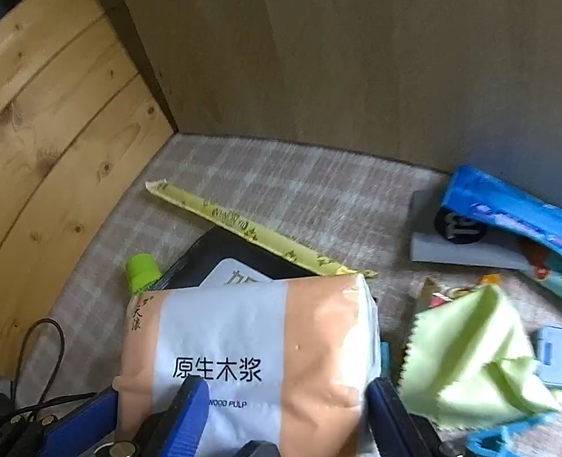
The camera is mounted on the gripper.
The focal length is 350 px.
Looking at this photo, is the green cloth near (471, 369) farther from the camera than the pack near (263, 335)?
yes
Looking at this photo, is the blue clip near (504, 440) farther from the camera than point (538, 80)?
no
Looking at this photo, is the blue pouch near (527, 233) farther from the camera than point (330, 42)?
no
